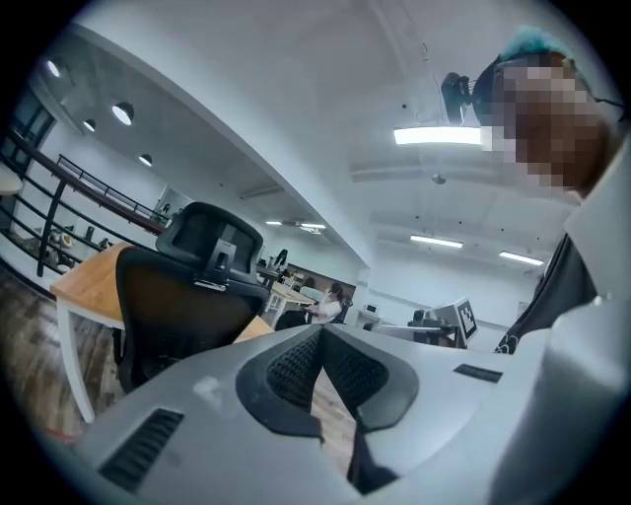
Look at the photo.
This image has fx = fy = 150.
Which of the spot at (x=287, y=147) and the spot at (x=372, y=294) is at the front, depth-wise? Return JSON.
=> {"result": "spot at (x=287, y=147)"}
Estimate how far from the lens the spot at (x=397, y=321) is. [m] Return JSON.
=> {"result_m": 3.79}
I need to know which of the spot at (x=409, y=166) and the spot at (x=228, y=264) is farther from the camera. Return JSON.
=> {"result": "spot at (x=409, y=166)"}
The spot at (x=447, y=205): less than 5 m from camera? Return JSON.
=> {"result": true}
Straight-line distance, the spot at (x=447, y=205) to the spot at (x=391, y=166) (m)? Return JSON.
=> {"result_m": 1.51}
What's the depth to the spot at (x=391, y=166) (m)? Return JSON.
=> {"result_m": 2.29}
